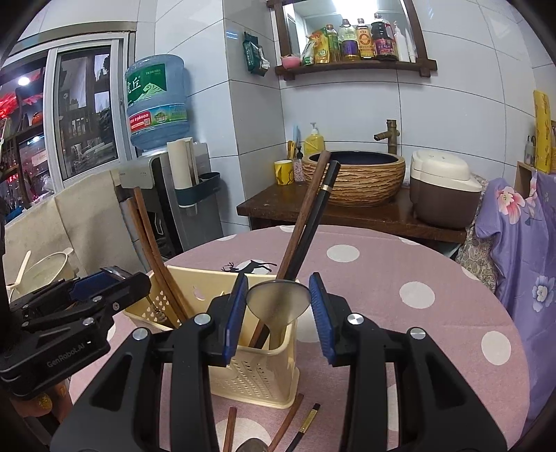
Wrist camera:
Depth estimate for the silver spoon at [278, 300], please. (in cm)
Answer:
11.8 centimeters
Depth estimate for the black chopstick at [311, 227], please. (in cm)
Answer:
15.3 centimeters
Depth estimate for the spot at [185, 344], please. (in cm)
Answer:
6.5 centimeters
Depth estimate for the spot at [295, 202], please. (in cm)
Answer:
75.7 centimeters
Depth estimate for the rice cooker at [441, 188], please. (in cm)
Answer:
41.6 centimeters
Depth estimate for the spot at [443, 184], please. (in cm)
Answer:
40.8 centimeters
